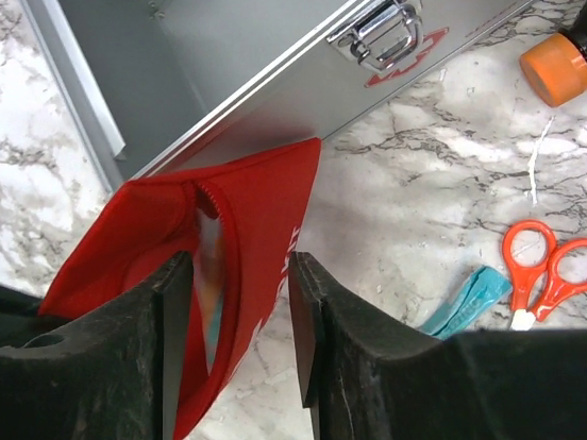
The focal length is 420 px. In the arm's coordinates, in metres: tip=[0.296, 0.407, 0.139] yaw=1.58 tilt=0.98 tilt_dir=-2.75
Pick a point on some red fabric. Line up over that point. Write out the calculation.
Red fabric: pixel (258, 192)
Spot straight below the gripper: (240, 259)
Offset right in the picture: about -0.002 m
Offset up in the picture: about 0.025 m
Picture right, in the arm's axes = (cos(yaw), sin(yaw)) = (cos(1.58), sin(1.58)) = (-0.009, 1.000)
Picture up, in the arm's axes = (-sin(yaw), cos(yaw)) = (-1.000, -0.009)
Move = offset right * picture right + offset up * picture up = -0.002 * (-0.009, 1.000) + 0.025 * (-1.000, -0.009) = (-0.025, -0.002) m
Goal = tip + move = (0.296, 0.407) + (-0.025, -0.002) = (0.271, 0.405) m
Length of the move = sqrt((-0.025)^2 + (-0.002)^2) = 0.025 m
Lined up already (within 0.02 m)? 0.025 >= 0.02, so no
